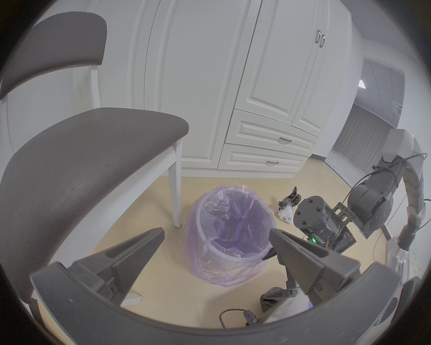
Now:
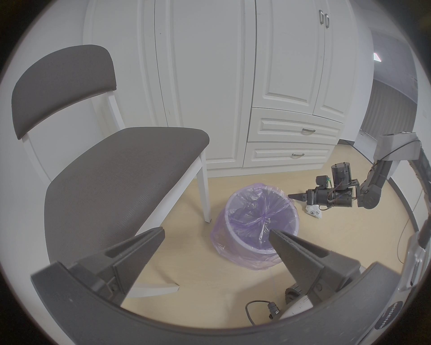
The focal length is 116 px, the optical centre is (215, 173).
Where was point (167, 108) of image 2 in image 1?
[146, 95]
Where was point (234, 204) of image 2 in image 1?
[206, 204]
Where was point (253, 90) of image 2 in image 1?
[238, 92]
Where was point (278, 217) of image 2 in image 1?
[254, 221]
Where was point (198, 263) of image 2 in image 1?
[164, 270]
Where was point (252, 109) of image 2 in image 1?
[234, 110]
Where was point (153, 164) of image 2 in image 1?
[116, 140]
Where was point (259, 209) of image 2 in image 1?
[234, 212]
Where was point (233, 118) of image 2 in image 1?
[213, 117]
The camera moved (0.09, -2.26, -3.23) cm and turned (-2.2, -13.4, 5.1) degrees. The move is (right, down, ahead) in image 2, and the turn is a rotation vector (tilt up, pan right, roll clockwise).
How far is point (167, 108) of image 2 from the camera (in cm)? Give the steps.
Same point in image 1: (146, 95)
Lens distortion: too large to triangulate
Depth ≈ 45.9 cm
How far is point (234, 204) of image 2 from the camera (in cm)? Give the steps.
Same point in image 1: (206, 204)
Lens distortion: small
With the camera's turn undone = (206, 204) rotated by (2.2, 13.4, -5.1) degrees = (236, 199)
Disparity in y = 199 − 204 = -5 px, too small to triangulate
Depth ≈ 35.4 cm
